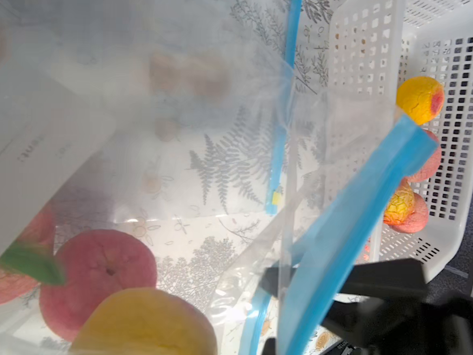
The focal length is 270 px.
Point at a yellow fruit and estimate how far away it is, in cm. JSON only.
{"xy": [421, 91], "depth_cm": 36.2}
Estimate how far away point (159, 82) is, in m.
0.209
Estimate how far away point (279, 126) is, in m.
0.291
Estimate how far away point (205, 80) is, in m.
0.231
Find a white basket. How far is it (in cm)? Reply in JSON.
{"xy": [443, 42], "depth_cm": 39.3}
